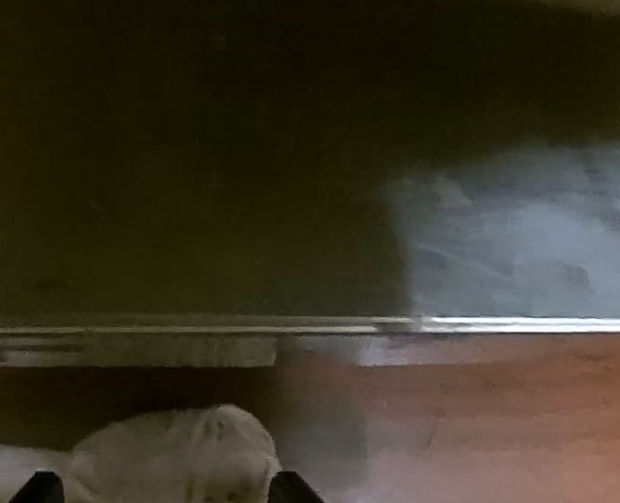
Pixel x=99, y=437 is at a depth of 0.173m.
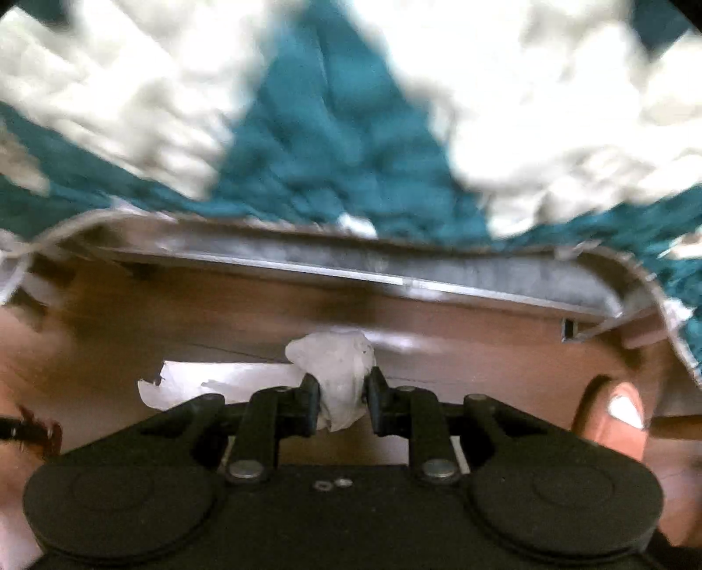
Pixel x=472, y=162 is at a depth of 0.098m.
